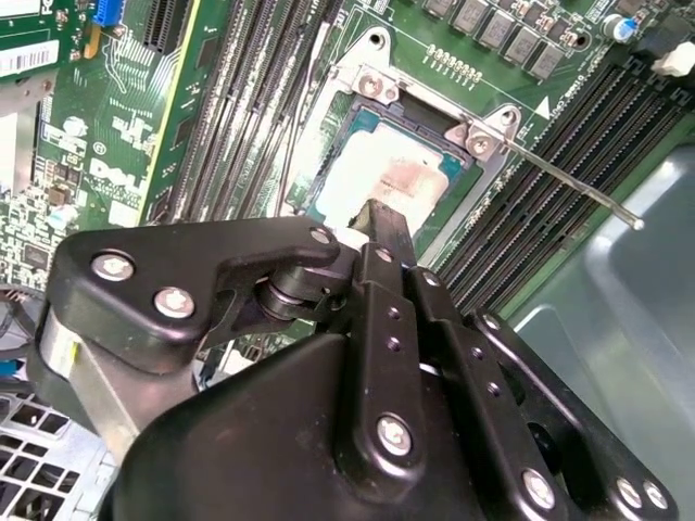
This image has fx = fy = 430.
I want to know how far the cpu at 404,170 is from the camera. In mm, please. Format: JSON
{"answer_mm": 167}
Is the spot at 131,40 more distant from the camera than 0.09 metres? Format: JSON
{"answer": true}
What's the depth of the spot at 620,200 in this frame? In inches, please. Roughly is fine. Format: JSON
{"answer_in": 7}
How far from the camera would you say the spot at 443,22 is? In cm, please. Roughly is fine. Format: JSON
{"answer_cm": 15}
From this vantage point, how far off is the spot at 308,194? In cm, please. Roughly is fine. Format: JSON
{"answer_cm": 18}
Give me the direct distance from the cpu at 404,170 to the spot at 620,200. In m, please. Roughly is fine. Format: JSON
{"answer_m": 0.09}
